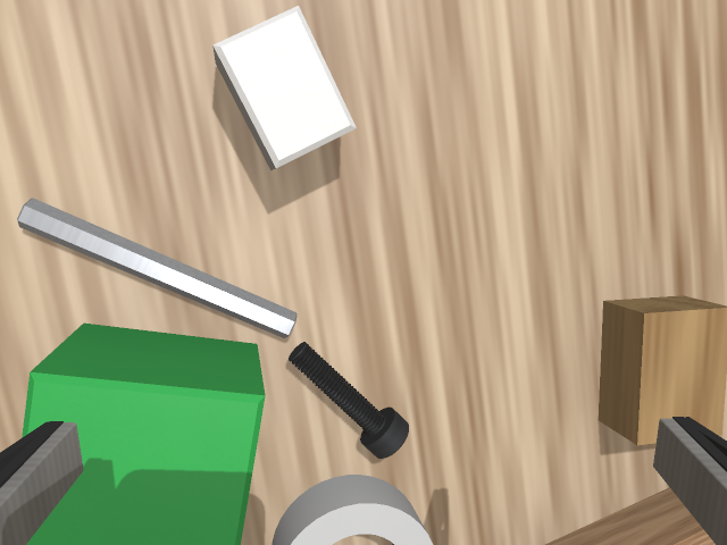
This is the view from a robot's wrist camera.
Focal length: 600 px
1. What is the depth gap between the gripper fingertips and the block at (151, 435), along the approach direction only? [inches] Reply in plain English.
Around 1.4 in forward.
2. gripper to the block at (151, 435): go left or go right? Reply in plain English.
Hmm, left.
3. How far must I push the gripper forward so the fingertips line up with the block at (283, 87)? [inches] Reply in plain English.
Around 3.1 in forward.
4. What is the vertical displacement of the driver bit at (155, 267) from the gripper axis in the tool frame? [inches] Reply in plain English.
Roughly 0.3 in up.
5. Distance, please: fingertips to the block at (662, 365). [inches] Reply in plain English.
Around 5.6 in, I'd say.
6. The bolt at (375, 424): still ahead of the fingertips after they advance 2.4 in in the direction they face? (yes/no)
Yes
